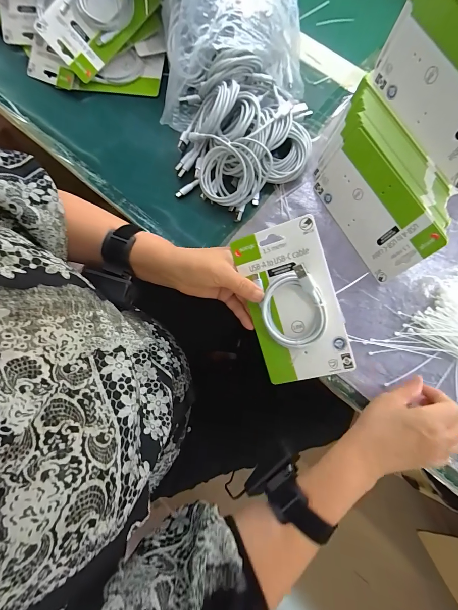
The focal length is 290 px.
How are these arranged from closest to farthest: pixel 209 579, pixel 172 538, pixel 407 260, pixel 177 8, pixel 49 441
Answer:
pixel 49 441
pixel 209 579
pixel 172 538
pixel 407 260
pixel 177 8

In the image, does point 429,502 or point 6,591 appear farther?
point 429,502

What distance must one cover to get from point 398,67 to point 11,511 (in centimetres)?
51.6

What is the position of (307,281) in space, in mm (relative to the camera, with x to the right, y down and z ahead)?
(85, -26, 305)

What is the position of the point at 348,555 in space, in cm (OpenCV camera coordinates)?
(39.9, 83.0, 95.2)

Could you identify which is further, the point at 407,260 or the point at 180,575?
the point at 407,260

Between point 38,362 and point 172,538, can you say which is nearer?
point 38,362

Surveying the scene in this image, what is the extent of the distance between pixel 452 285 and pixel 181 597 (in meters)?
0.457

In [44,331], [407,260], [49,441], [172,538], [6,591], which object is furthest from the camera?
[407,260]

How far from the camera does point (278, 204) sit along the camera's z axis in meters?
0.435

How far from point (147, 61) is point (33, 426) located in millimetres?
574

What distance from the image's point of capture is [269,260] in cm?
33.4

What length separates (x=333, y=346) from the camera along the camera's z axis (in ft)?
1.063

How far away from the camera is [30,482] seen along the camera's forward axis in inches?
7.14

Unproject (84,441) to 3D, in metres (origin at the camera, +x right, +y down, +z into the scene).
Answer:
(-0.101, 0.096, 0.213)

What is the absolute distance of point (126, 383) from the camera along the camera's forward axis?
0.263 m

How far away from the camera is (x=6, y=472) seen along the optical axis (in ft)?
0.584

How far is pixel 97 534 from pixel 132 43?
64.5cm

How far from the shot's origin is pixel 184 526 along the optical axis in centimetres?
32.5

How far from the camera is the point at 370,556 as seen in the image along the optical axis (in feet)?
3.015

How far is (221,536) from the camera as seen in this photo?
26.9 cm

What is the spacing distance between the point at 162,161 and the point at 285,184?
0.635 feet

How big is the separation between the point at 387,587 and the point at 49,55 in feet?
5.155
